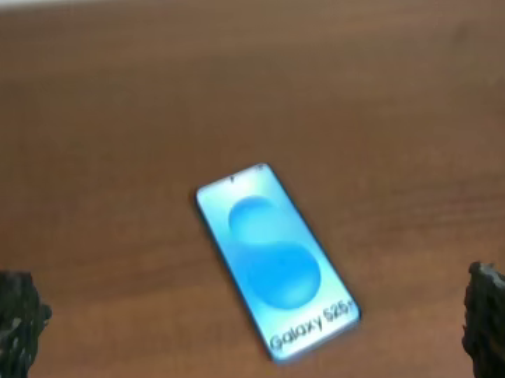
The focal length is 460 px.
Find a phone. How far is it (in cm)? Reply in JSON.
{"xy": [297, 296], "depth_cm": 34.3}
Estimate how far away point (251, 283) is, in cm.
34.9
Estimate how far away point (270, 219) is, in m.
0.386
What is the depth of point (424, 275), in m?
0.359
